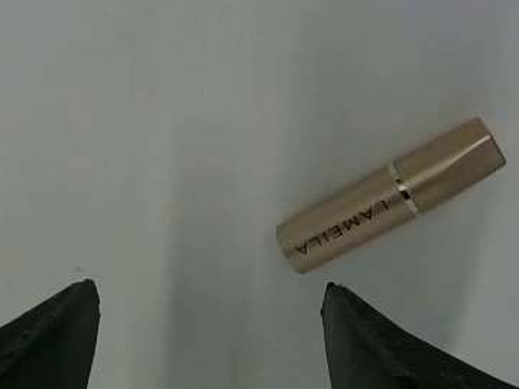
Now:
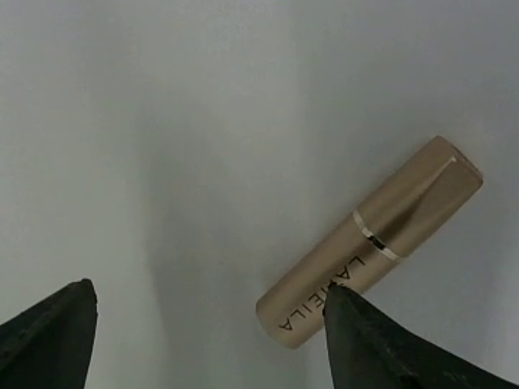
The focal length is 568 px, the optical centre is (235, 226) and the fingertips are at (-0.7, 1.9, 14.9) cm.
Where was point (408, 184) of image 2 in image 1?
[442, 152]
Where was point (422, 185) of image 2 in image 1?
[454, 156]
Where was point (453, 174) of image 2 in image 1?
[481, 151]
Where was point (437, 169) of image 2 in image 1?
[471, 145]
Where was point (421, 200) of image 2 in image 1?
[450, 168]
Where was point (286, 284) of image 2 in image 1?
[310, 214]
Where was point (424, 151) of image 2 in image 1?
[463, 127]
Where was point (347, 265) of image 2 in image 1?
[372, 206]
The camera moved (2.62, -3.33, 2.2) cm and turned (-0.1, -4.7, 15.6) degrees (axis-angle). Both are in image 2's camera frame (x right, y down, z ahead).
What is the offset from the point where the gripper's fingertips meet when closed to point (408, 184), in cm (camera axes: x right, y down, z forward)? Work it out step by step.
Same point in image 1: (442, 152)
Lens distortion: small
With the camera's turn undone = (442, 152) rotated by (0.1, 4.7, -15.6) degrees = (467, 87)
Disparity in y = 87 - 184 = -97 px
Pixels from centre = 87 - 226 = -139 px
Depth = (focal length · move down - pixels from centre · move ahead) / disparity = (568 · (-3.33) - (-139) · 2.2) / (-97) = (-1891.44 - (-305.8)) / (-97) = -1585.64 / (-97) = 16.3 cm
Right of the camera = (x - centre x) · depth / focal length = (408 - 235) · 16.3 / 568 = 5.0 cm
Down from the camera = (y - centre y) · depth / focal length = (184 - 226) · 16.3 / 568 = -1.2 cm
From the fingertips = (right, down, depth) - fingertips = (5.0, -1.2, 16.3) - (-0.7, 1.9, 14.9) = (5.7, -3.1, 1.4) cm
Between the fingers? no
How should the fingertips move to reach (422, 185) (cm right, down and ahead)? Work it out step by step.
Same point in image 1: (454, 156)
Lens distortion: small
With the camera's turn undone = (454, 156) rotated by (0.1, 4.7, -15.6) degrees = (480, 88)
Disparity in y = 88 - 185 = -97 px
Pixels from centre = 88 - 226 = -138 px
Depth = (focal length · move down - pixels from centre · move ahead) / disparity = (568 · (-3.33) - (-138) · 2.2) / (-97) = (-1891.44 - (-303.6)) / (-97) = -1587.84 / (-97) = 16.4 cm
Right of the camera = (x - centre x) · depth / focal length = (422 - 235) · 16.4 / 568 = 5.4 cm
Down from the camera = (y - centre y) · depth / focal length = (185 - 226) · 16.4 / 568 = -1.2 cm
From the fingertips = (right, down, depth) - fingertips = (5.4, -1.2, 16.4) - (-0.7, 1.9, 14.9) = (6.1, -3.1, 1.5) cm
Between the fingers? no
